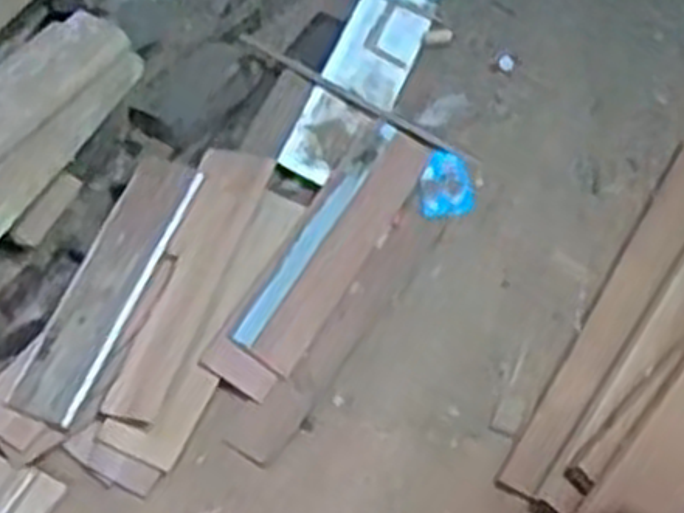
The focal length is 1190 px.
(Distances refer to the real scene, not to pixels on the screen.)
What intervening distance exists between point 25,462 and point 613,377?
32.05 inches

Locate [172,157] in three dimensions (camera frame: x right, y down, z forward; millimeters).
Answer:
(-263, -153, 1865)

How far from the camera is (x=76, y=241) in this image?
1.77 meters

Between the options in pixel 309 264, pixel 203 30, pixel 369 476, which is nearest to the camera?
pixel 369 476

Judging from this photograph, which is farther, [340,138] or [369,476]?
[340,138]

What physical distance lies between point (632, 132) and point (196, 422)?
2.720ft

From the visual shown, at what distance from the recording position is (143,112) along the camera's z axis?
187.3 cm

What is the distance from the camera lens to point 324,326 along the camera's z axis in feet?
5.59

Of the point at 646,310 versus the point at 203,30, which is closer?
the point at 646,310

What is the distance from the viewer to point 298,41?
2051 mm

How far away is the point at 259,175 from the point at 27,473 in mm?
560

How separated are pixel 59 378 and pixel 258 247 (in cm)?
34.1

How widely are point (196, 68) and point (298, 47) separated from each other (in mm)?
188

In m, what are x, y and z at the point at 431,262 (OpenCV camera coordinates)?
(0.134, 0.010, 1.782)

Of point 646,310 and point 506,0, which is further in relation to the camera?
point 506,0

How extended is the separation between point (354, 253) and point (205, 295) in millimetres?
232

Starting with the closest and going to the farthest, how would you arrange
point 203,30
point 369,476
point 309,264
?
point 369,476, point 309,264, point 203,30

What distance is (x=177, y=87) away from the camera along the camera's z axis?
1925 millimetres

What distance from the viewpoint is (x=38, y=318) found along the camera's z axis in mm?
1720

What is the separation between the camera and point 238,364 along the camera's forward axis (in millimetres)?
1667

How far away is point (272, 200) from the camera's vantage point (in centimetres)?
180.5

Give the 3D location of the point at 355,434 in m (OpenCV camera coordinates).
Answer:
(0.019, 0.247, 1.633)

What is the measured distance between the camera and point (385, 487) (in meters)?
1.58
